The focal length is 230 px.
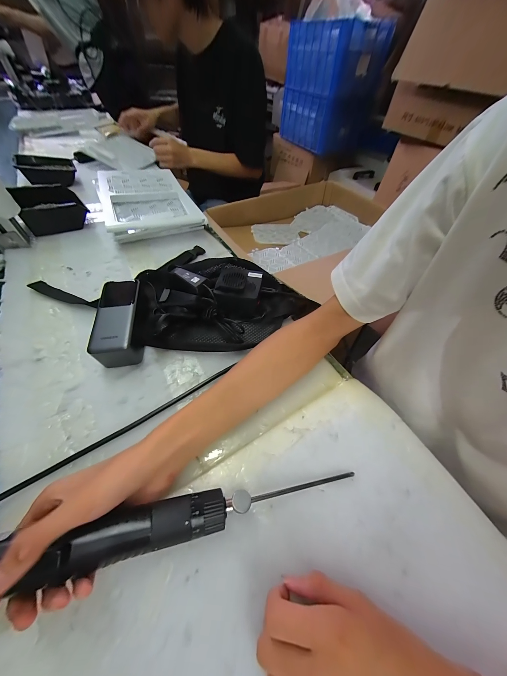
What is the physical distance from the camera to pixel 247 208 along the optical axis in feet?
2.862

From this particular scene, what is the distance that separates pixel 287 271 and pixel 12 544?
0.541 meters

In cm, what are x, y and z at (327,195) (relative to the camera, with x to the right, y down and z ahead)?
(33.3, -64.5, 100.0)

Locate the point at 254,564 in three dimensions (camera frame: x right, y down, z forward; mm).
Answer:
(2, 216, 227)

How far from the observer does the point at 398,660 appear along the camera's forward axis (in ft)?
0.536

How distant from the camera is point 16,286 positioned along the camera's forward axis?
412mm

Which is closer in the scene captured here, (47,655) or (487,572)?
(47,655)

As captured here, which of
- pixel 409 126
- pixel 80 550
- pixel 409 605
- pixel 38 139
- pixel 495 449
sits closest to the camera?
pixel 80 550

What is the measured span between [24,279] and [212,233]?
0.405 metres

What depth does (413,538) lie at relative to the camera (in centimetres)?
23.9

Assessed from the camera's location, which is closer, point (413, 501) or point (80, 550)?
point (80, 550)

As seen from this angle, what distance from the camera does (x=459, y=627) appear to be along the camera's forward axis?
20.0 centimetres

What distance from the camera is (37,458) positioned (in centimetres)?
26.4

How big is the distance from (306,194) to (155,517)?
113.4 cm

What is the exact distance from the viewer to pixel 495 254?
0.611 ft

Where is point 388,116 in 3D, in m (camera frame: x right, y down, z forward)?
(0.799, -1.317, 1.293)

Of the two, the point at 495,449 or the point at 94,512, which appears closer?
the point at 94,512

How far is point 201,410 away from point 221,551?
0.134m

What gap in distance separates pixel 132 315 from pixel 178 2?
3.504 ft

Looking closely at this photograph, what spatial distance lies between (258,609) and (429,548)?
17.6cm

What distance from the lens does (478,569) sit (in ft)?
0.729

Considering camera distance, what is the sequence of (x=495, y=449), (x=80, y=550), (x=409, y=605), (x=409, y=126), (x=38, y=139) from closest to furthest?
(x=80, y=550)
(x=409, y=605)
(x=495, y=449)
(x=38, y=139)
(x=409, y=126)

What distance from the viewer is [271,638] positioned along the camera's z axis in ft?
0.571
